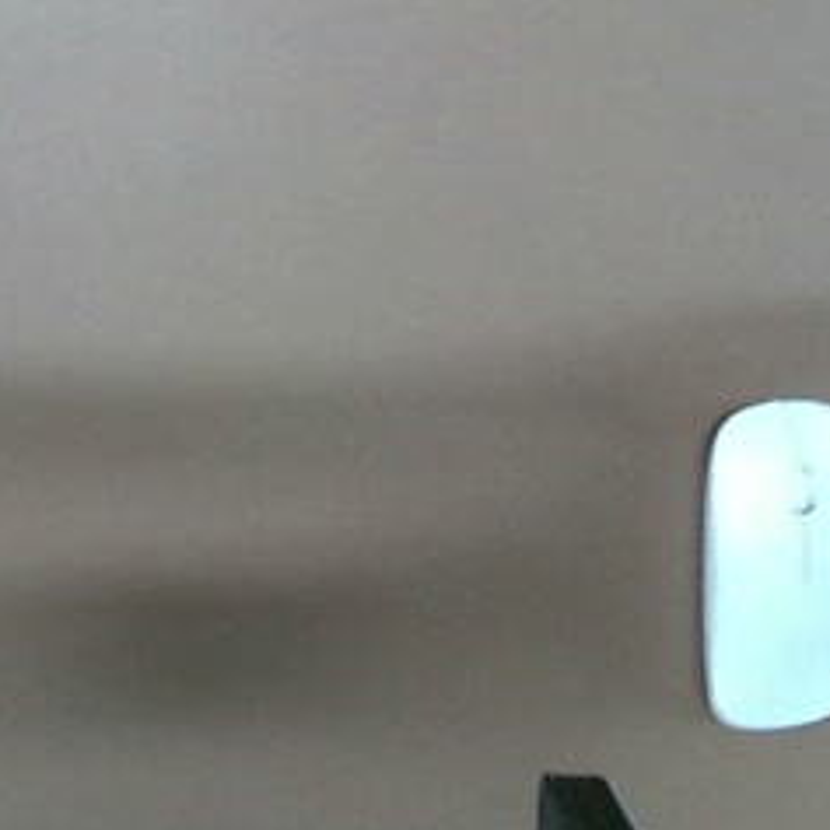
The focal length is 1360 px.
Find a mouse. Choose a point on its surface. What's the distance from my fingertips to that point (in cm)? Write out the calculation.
Where the fingertips would meet: at (139, 805), depth ≈ 16.4 cm
Mouse: at (793, 495), depth ≈ 44.1 cm
Ahead = object depth - fingertip depth = 44.1 - 16.4 = 27.7 cm
Right of the fingertips ≈ 19.6 cm
Down from the fingertips ≈ 0.4 cm
Distance = √(ahead² + right² + down²) = √(27.7² + 19.6² + 0.4²) = 33.9 cm
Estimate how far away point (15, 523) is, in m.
0.427
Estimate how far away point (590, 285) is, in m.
0.445
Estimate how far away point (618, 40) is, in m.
0.437
